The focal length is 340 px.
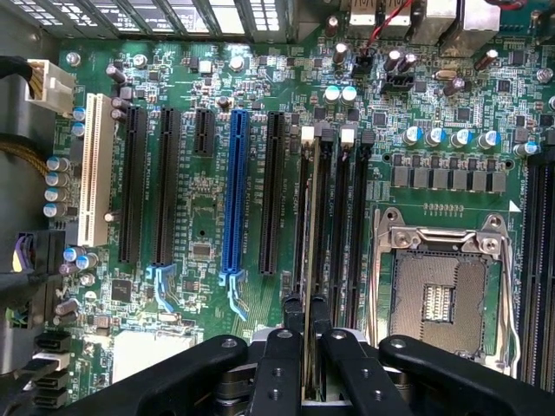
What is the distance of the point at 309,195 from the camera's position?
0.192 m

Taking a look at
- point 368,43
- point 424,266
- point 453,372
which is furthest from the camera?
point 424,266

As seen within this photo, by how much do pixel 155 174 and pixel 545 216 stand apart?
219 mm

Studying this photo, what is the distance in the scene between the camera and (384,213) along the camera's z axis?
0.622 feet

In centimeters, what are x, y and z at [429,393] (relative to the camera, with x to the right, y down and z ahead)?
(4.2, 5.0, 9.2)

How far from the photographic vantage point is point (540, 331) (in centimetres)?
18.2

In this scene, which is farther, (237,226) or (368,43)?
(237,226)

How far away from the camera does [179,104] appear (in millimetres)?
200

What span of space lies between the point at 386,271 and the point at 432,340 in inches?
1.77

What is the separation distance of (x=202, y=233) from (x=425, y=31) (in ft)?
0.533

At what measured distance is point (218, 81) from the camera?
0.198 metres

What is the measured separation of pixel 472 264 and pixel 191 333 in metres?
0.163

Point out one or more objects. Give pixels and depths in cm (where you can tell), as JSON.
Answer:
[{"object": "motherboard", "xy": [199, 235], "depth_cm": 19.9}, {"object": "ram", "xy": [305, 377]}, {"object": "CPU socket", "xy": [438, 294], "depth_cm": 18.7}]

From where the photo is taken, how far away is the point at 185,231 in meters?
0.200

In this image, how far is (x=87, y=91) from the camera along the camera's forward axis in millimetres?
203

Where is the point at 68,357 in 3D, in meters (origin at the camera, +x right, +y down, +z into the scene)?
(-0.125, 0.088, 0.203)

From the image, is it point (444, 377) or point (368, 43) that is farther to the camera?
point (368, 43)

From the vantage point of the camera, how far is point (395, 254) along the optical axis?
0.620 feet
